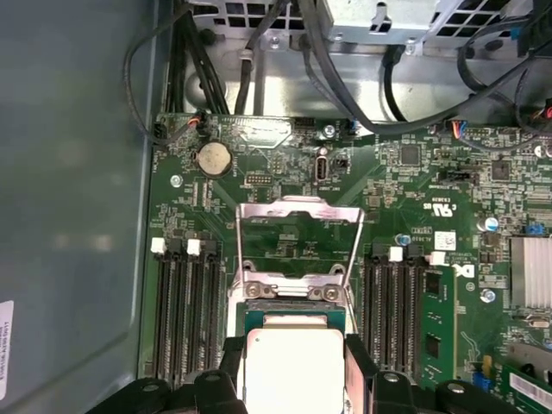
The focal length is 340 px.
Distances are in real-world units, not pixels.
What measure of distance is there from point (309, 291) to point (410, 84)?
0.514 feet

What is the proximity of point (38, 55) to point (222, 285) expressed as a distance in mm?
144

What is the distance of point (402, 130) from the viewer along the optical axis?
20.9 cm

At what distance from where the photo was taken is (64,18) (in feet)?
0.412

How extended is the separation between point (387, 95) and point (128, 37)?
16.0cm

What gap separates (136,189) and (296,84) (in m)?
0.126

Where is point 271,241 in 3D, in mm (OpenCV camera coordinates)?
(-2, 19, 211)

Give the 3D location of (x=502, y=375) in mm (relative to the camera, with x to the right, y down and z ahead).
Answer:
(124, 89, 183)

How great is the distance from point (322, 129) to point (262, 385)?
0.490 feet

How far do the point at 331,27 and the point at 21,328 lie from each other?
0.159 metres

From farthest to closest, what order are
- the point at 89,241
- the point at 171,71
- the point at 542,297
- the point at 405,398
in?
the point at 171,71, the point at 542,297, the point at 89,241, the point at 405,398

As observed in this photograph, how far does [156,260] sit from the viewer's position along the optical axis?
0.206 meters

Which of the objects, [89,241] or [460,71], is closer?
[89,241]

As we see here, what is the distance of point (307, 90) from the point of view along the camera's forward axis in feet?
0.768

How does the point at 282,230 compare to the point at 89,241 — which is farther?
the point at 282,230

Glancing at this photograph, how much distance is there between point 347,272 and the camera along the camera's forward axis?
203 mm

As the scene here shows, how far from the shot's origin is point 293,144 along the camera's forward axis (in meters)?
0.216

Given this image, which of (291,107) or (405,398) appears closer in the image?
(405,398)

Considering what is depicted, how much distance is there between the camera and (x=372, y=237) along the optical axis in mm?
211

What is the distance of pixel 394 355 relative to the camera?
20.2 centimetres

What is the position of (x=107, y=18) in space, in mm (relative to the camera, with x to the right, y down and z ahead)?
(-77, -89, 157)

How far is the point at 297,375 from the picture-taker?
0.145 meters

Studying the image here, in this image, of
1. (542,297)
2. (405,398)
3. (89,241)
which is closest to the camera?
(405,398)
